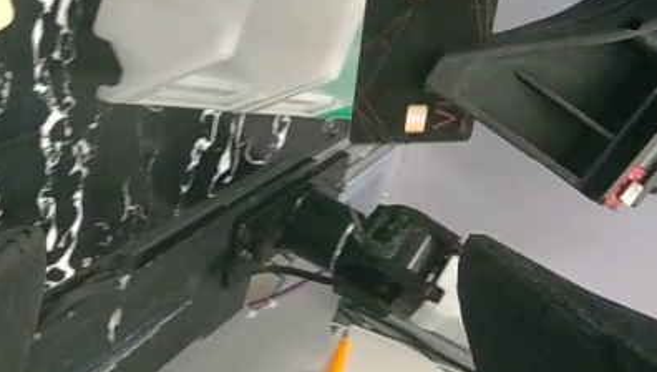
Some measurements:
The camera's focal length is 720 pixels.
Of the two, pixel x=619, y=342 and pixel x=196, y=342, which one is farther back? Pixel x=196, y=342.
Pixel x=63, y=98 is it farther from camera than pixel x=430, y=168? No.
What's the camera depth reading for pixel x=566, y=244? 86.9 centimetres.
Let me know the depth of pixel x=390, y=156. 89.2 centimetres.
